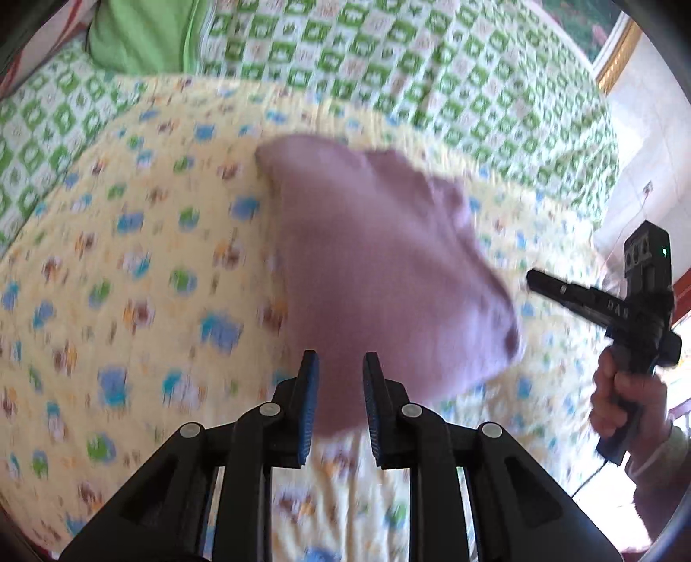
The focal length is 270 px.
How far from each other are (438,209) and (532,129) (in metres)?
0.41

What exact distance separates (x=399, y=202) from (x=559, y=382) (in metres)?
0.37

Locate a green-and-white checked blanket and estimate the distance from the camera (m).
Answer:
(388,65), 0.324 m

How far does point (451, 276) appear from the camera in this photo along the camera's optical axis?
0.747 ft

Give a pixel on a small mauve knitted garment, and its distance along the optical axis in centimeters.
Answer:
(380, 276), 19.6 centimeters

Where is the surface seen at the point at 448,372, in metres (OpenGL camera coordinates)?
(0.090, -0.067, -0.199)

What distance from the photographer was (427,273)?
0.22 m

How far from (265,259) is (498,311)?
239mm

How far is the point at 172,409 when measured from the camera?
157 millimetres

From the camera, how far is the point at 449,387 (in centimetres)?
20.1

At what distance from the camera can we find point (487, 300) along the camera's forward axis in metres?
0.23

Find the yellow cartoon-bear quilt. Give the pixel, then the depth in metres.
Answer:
(129, 268), 0.194 metres

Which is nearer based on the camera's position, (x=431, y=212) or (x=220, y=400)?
(x=220, y=400)

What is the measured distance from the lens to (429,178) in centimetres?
29.4

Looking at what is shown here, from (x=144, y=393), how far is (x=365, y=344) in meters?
0.17

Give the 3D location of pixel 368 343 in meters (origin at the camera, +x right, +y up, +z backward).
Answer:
(0.019, -0.036, -0.176)

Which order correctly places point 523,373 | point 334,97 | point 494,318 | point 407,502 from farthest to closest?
point 334,97
point 523,373
point 494,318
point 407,502

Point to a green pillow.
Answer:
(138, 39)

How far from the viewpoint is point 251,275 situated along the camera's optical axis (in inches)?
9.34

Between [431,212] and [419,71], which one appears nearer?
[431,212]

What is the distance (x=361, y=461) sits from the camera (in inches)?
7.16
